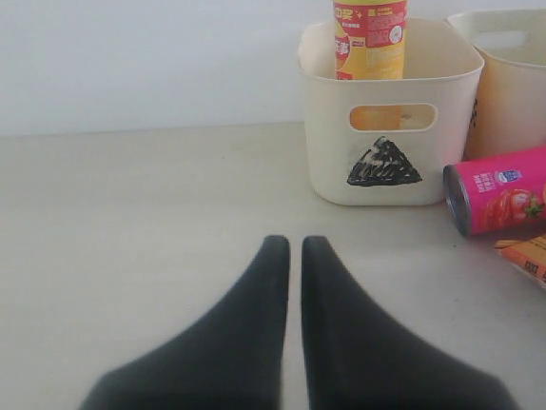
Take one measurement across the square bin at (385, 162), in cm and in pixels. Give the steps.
Real size ~ 15.7 cm
Edge pixels: (305, 117), (471, 108)
Apparent size = sqrt((471 - 305)**2 + (117 - 108)**2) = 166 px
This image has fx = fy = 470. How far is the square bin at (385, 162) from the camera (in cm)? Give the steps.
Depth = focal length * real size / apparent size = 470 * 15.7 / 166 = 44.5 cm
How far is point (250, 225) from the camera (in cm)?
47.2
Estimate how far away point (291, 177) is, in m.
0.554
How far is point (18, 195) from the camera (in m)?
0.544
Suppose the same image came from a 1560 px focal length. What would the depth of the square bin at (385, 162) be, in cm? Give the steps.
Depth = focal length * real size / apparent size = 1560 * 15.7 / 166 = 147.5 cm
